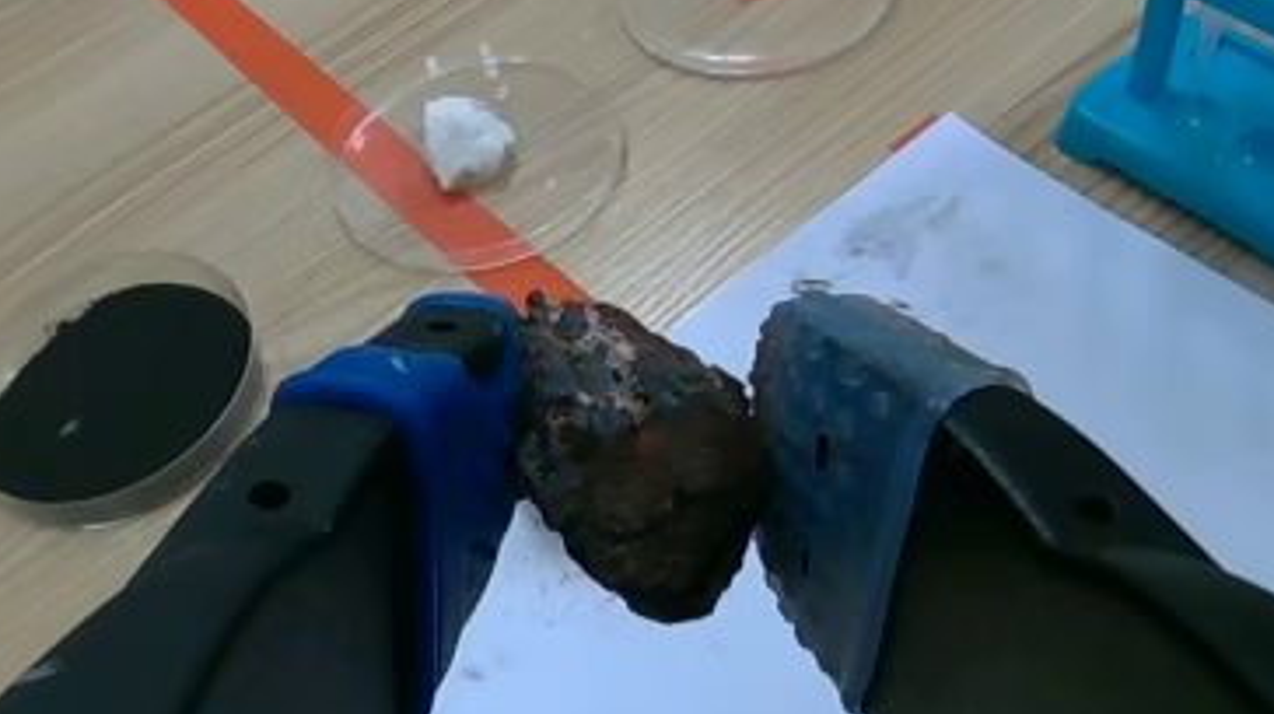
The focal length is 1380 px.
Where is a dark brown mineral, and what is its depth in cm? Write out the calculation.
Position in the image: (638, 442)
Endpoints: (526, 399), (747, 533)
Apparent span = sqrt((747 - 526)**2 + (533 - 399)**2) = 258 px
Physical span ~ 2.6 cm
Distance = focal length * physical span / apparent span = 1380 * 2.6 / 258 = 13.9 cm
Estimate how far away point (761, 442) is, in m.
0.14
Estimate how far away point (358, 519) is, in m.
0.10
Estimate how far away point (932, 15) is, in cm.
42.9
